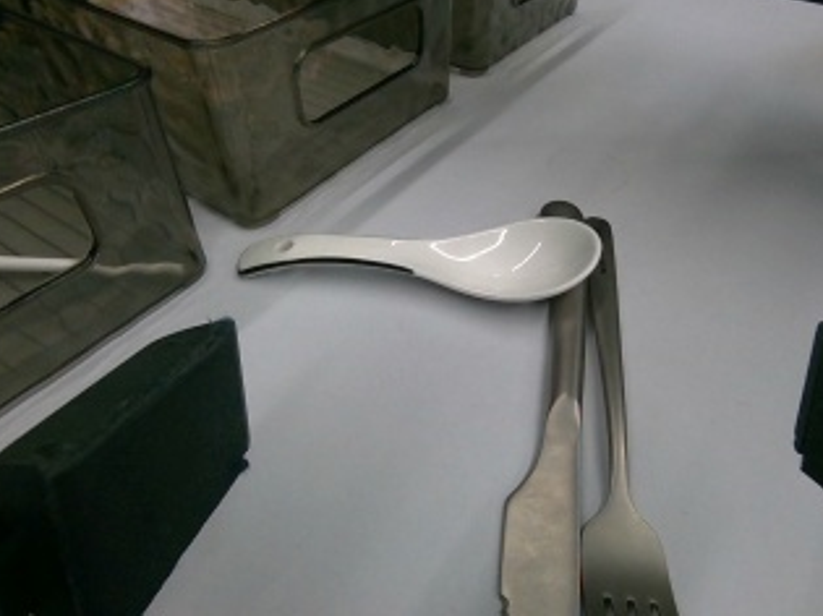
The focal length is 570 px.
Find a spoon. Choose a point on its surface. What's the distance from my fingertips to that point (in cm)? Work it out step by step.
Where the fingertips would meet: pixel (521, 334), depth ≈ 11.2 cm
Spoon: pixel (518, 262), depth ≈ 22.3 cm
Ahead = object depth − fingertip depth = 22.3 − 11.2 = 11.1 cm
Right of the fingertips ≈ 0.9 cm
Down from the fingertips ≈ -2.2 cm
Straight-line distance = √(ahead² + right² + down²) = √(11.1² + 0.9² + (-2.2)²) = 11.4 cm
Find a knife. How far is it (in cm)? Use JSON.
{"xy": [542, 583], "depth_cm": 14.5}
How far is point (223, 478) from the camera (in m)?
0.079
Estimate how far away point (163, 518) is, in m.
0.068
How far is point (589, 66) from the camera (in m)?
0.361
